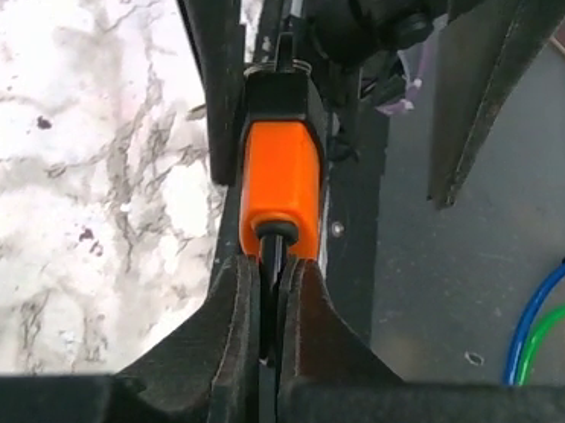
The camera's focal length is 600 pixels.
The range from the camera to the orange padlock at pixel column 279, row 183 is 0.143 metres.
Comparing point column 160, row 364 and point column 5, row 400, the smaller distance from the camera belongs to point column 5, row 400.
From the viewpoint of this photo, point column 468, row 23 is 0.171 metres away.
